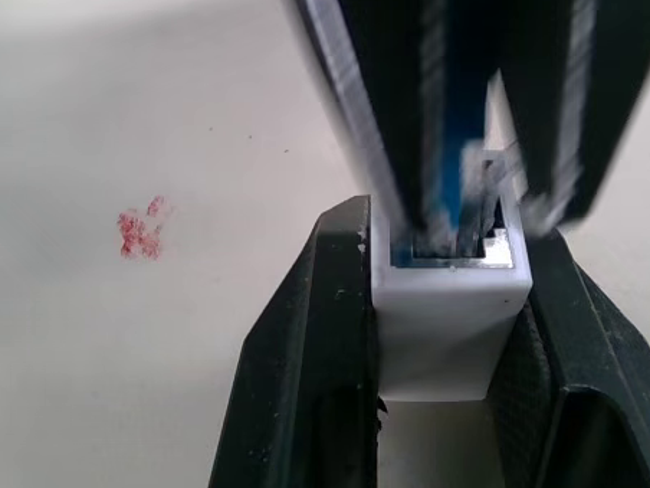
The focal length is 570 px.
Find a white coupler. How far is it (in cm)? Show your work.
Location: (452, 315)
Opposite edges: (373, 302), (530, 287)
Size in pixels = sqrt((530 - 373)^2 + (302 - 287)^2) = 158 px
True size: about 1.8 cm
Depth = focal length * true size / size in pixels = 570 * 1.8 / 158 = 6.5 cm
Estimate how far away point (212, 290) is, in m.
0.105
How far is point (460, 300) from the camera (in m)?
0.066
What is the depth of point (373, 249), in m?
0.069
